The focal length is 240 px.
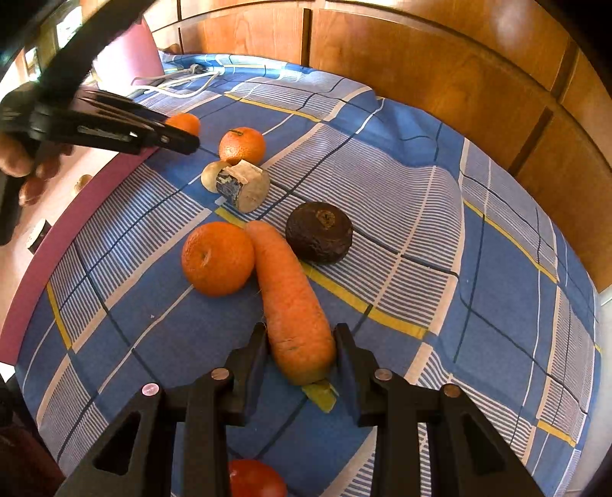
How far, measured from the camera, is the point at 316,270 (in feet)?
0.476

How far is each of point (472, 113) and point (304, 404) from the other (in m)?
0.397

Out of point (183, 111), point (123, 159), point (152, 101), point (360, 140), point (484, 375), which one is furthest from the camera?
point (152, 101)

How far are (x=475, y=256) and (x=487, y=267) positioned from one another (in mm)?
16

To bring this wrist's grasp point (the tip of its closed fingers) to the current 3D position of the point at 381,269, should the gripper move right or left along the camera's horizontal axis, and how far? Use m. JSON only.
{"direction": "right", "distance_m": 0.051}

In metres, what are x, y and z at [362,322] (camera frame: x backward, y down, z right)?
(-0.129, 0.032, 0.035)

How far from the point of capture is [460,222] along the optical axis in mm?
150

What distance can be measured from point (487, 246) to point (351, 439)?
19.2 centimetres

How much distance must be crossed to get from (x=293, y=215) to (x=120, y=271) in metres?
0.129

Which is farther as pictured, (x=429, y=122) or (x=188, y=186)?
(x=429, y=122)

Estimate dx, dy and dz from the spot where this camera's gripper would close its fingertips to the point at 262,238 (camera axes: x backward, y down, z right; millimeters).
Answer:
(-1, -52, -23)

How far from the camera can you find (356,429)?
0.318 ft

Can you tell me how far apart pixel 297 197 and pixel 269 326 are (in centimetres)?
10.5

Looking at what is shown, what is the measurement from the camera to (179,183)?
176 millimetres

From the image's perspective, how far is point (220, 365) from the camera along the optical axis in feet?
0.367

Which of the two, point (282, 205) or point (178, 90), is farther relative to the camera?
point (178, 90)

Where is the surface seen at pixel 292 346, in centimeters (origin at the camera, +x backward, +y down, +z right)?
(-10.0, 3.5, -0.4)

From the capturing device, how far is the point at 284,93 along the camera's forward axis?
252 millimetres

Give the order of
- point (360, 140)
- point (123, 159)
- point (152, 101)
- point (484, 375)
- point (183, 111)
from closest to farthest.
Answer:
point (484, 375) < point (123, 159) < point (360, 140) < point (183, 111) < point (152, 101)

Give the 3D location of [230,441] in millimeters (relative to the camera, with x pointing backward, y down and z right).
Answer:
(-91, 88, -36)

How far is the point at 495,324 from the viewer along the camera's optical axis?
0.429 ft

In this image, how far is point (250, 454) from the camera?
89 millimetres

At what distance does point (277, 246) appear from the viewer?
0.419 ft

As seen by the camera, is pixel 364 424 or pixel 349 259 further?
pixel 349 259

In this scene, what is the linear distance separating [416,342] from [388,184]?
0.135 meters

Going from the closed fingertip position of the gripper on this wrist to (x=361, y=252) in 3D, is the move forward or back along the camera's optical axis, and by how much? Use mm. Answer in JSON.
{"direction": "forward", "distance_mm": 23}

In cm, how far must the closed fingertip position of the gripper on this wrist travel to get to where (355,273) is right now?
4.9
